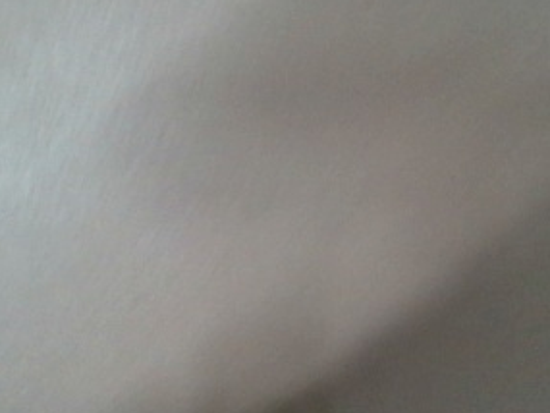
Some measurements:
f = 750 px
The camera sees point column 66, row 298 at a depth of 16.2 centimetres.
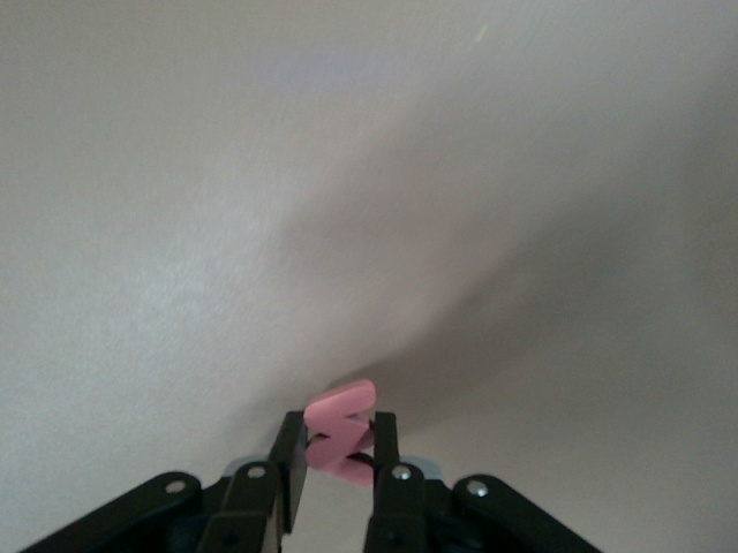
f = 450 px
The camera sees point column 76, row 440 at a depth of 17.8 centimetres.
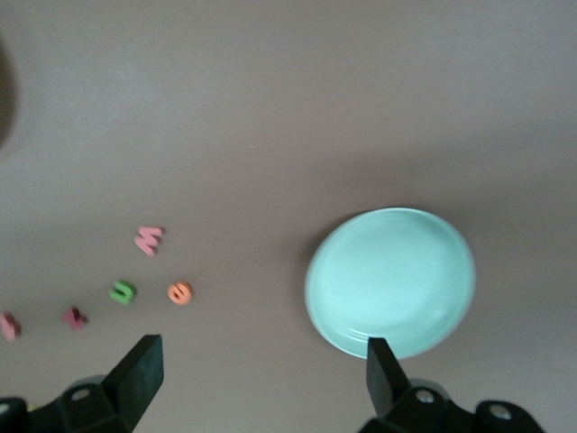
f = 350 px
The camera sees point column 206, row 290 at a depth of 43.5 centimetres.
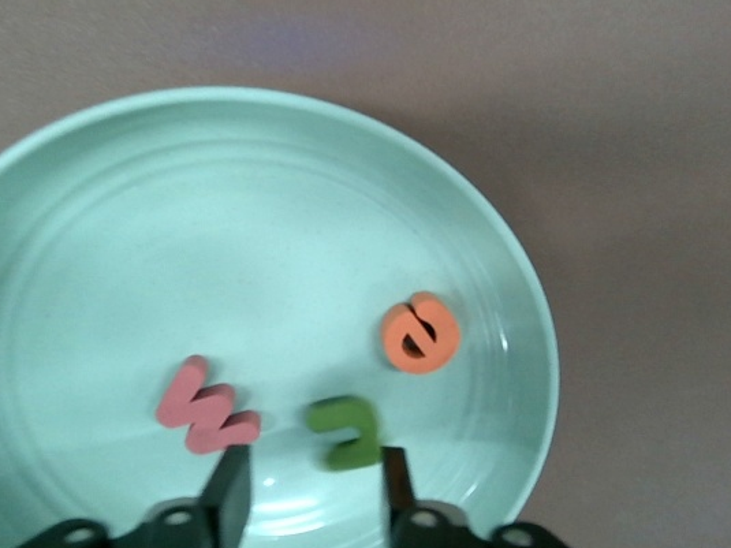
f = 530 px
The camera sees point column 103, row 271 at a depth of 16.0 centimetres.
